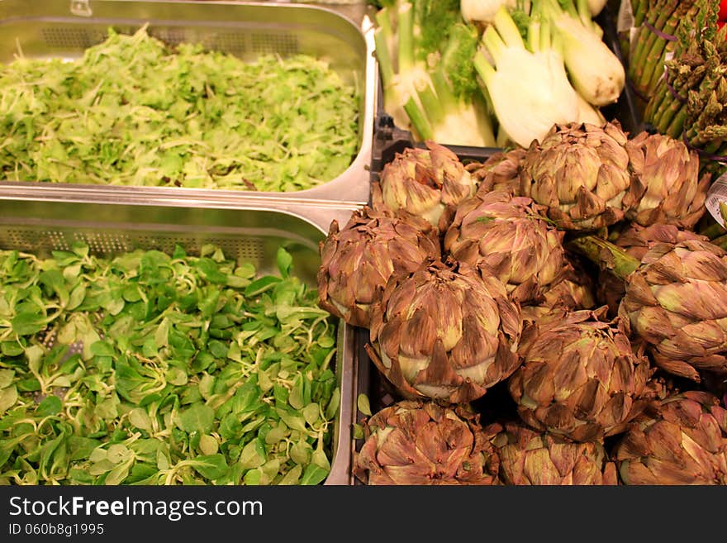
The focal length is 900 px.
A gripper closing on the artichoke at (445, 332) needs an opening of about 90 millimetres.
The artichoke stem measures 17 millimetres across.
distance from the white fennel bulb at (525, 80) to the artichoke at (445, 332) is roughly 324 millimetres
Comparing the artichoke at (445, 332) and the white fennel bulb at (525, 80), the smaller distance from the camera belongs to the artichoke.
